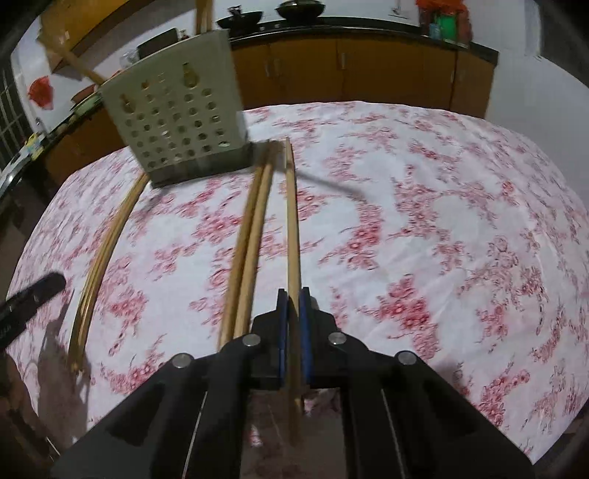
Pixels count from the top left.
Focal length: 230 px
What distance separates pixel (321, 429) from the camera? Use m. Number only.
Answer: 0.087
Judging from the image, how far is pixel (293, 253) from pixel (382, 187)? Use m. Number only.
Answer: 0.101
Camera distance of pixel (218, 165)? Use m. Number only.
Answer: 0.221
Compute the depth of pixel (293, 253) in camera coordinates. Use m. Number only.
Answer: 0.153
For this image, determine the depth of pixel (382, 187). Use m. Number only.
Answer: 0.185
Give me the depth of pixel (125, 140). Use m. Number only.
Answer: 0.177
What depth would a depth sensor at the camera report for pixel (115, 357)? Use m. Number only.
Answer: 0.115
